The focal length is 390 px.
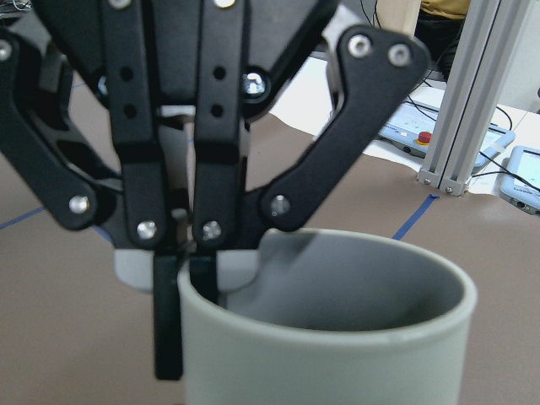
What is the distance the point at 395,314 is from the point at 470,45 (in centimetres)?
43.8

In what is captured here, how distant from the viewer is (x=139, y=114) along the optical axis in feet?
0.33

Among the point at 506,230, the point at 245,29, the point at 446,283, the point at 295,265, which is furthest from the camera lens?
the point at 506,230

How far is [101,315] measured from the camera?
39.4 cm

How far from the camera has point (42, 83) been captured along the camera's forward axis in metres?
0.11

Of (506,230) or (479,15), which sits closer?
(479,15)

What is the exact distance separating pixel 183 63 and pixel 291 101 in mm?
1046

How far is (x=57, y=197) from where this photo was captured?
109mm

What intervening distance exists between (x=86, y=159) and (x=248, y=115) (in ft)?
0.18

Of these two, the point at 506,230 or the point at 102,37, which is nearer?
the point at 102,37

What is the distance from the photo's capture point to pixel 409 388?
0.300 feet

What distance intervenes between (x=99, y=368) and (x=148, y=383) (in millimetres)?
50

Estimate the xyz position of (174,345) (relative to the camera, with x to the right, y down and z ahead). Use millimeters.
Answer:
(-29, 43, 117)

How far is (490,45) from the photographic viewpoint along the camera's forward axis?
1.484ft

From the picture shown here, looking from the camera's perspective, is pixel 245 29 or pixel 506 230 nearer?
pixel 245 29

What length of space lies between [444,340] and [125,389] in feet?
1.05

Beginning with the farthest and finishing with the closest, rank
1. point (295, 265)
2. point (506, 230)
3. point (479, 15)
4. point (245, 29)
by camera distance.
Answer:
point (506, 230), point (479, 15), point (295, 265), point (245, 29)

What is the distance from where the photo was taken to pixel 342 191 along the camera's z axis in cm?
57.5

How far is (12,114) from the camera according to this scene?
106mm

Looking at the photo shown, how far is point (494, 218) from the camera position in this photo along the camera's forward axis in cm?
52.7

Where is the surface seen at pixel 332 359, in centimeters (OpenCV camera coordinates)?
(1.3, 3.5, 8.6)

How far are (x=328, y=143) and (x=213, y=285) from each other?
5.2 cm

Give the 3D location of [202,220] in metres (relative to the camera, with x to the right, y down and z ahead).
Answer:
(-0.019, 0.005, 0.108)
